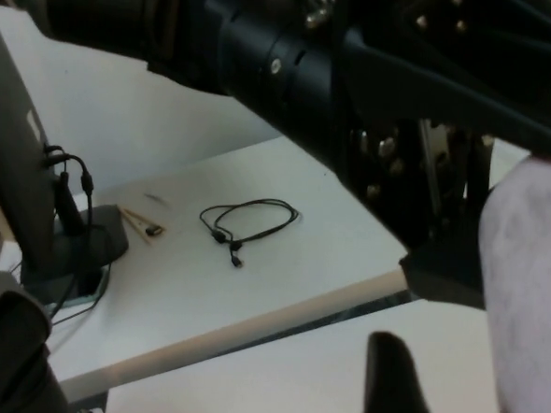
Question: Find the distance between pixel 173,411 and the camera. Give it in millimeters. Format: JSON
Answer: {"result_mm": 551}

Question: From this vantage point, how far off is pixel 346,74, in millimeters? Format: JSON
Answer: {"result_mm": 169}

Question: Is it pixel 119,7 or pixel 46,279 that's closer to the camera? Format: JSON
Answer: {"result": "pixel 119,7"}

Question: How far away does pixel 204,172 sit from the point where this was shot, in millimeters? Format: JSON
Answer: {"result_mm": 1126}

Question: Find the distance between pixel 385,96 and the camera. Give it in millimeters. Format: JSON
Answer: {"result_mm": 161}

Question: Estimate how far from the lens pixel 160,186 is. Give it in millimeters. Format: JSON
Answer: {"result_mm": 1111}

